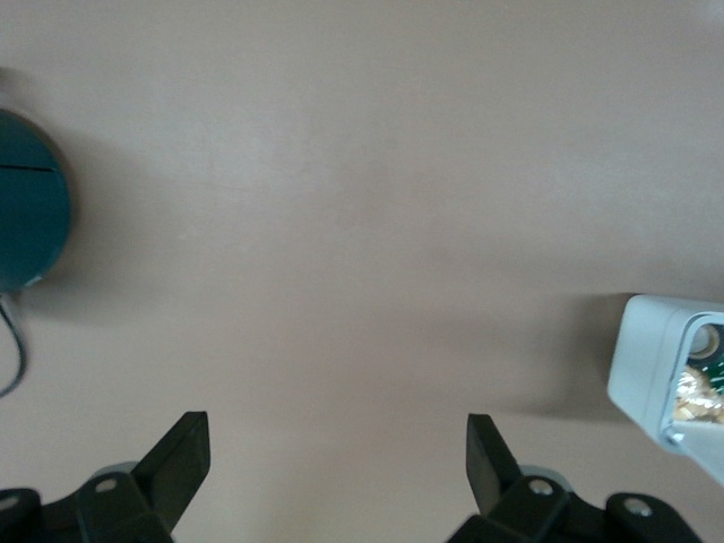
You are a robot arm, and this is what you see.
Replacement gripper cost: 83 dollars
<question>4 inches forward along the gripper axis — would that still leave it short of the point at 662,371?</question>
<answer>yes</answer>
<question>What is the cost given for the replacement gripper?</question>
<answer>The replacement gripper costs 83 dollars.</answer>
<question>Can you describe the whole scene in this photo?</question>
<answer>A mostly bare, pale beige-grey surface fills the view, with two black gripper fingers reaching in from the bottom edge. A rounded teal object with a thin dark cord below it is cut off at the left edge. At the right edge is part of a light blue container with shiny, crinkled material and other items inside.</answer>
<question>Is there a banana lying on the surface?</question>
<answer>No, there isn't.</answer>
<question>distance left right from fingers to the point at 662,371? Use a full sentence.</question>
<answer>Measured left/right from the fingertips, the point at 662,371 sits 12.4 inches right.</answer>
